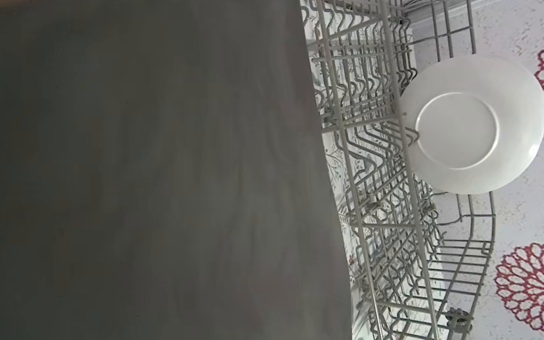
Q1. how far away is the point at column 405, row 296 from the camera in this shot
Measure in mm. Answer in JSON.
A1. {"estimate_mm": 555}

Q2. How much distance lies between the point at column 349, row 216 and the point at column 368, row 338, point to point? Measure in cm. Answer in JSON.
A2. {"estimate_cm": 15.7}

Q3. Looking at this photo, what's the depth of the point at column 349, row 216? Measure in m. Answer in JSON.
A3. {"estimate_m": 0.432}

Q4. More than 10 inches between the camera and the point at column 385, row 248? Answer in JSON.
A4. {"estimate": true}

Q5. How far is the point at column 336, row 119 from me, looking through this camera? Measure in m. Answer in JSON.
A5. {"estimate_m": 0.420}

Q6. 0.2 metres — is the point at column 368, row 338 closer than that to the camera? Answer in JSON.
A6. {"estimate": false}

